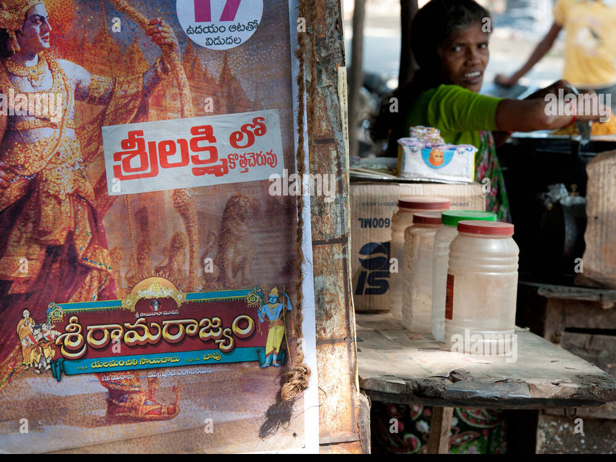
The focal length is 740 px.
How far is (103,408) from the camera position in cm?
159

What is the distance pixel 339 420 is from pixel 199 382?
1.09ft

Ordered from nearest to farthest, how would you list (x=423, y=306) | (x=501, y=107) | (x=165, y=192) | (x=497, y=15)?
(x=165, y=192), (x=423, y=306), (x=501, y=107), (x=497, y=15)

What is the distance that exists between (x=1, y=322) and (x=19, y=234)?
0.63ft

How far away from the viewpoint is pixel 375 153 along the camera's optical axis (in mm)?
5567

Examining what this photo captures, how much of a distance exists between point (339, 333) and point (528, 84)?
21.2 ft

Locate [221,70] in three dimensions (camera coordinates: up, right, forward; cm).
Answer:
(35, -19, 159)

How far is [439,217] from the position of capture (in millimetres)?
2118

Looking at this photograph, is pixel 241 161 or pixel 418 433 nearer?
pixel 241 161

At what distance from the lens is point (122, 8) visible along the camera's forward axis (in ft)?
5.12

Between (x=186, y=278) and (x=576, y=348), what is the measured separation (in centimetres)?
173

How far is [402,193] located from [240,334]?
3.30 feet

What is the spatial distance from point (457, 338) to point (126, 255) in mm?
889

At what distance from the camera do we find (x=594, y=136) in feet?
10.5

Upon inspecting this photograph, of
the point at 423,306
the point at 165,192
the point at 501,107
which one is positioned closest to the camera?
the point at 165,192

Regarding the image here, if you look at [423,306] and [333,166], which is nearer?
[333,166]

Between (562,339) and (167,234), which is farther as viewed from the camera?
(562,339)

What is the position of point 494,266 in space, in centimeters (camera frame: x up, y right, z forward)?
(-9, 47, 186)

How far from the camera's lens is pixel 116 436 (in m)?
1.59

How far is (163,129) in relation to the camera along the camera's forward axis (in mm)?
1579

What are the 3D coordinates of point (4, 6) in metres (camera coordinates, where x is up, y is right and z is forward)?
(0.48, -0.65, 1.55)

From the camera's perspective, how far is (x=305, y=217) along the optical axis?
5.32 ft

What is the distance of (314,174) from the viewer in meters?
1.64
